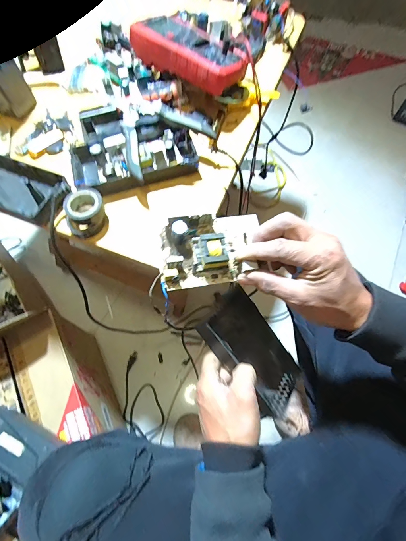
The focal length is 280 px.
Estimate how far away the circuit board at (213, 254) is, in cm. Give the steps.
Edges: (161, 267), (258, 267)
Physical size ≈ 10.9 cm
Apparent size = 258 - 161 = 97 px
Distance = focal length × physical size / apparent size = 280 × 10.9 / 97 = 31.5 cm
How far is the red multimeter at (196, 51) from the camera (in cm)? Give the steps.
Edges: (130, 29), (244, 76)
Physical size ≈ 19.6 cm
Apparent size = √((244 - 130)² + (76 - 29)²) = 123 px
Distance = focal length × physical size / apparent size = 280 × 19.6 / 123 = 44.6 cm
